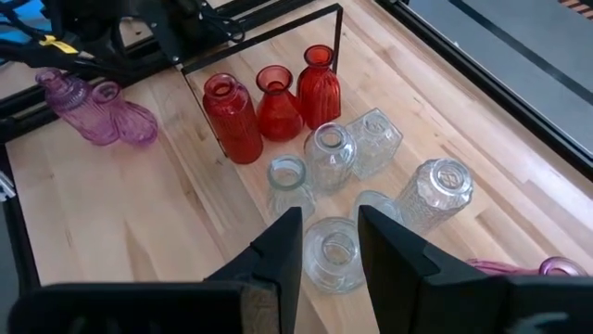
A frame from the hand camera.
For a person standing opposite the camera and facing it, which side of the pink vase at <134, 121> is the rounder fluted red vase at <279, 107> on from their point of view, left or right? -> left
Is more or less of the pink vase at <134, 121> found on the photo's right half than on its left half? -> less
